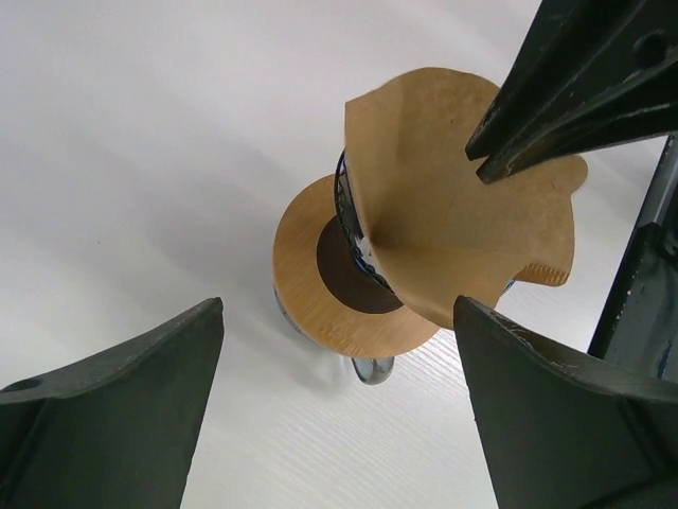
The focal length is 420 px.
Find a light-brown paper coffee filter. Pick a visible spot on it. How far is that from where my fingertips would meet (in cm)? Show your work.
Where the fingertips would meet: pixel (337, 307), depth: about 14.9 cm
Light-brown paper coffee filter: pixel (450, 235), depth: about 20.2 cm
Ahead = object depth - fingertip depth = 20.2 - 14.9 = 5.3 cm
Right of the fingertips: about 5.5 cm
Down from the fingertips: about -2.8 cm
Straight-line distance = sqrt(ahead^2 + right^2 + down^2) = sqrt(5.3^2 + 5.5^2 + (-2.8)^2) = 8.1 cm
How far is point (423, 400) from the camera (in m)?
0.347
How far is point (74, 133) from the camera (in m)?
0.339
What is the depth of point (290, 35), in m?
0.416
